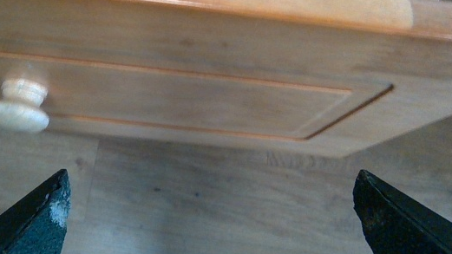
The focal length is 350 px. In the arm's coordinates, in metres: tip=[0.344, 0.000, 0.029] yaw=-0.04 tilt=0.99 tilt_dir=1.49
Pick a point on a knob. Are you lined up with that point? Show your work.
Knob: at (18, 113)
Going straight down, the gripper lands at: (163, 249)
Gap right in the image ~ -0.069 m
Gap up in the image ~ 0.031 m
Image right, in the arm's axes = (cos(yaw), sin(yaw)) = (cos(-0.04), sin(-0.04)) = (0.999, -0.040)
Image up, in the arm's axes = (-sin(yaw), cos(yaw)) = (0.040, 0.999)
Move = gap right * image right + gap up * image up = -0.069 * (0.999, -0.040) + 0.031 * (0.040, 0.999) = (-0.068, 0.034) m
Target = tip + move = (0.344, 0.000) + (-0.068, 0.034) = (0.276, 0.034) m
Length of the move = sqrt((-0.068)**2 + 0.034**2) = 0.076 m
Lined up (within 0.02 m)? 0.076 >= 0.02, so no
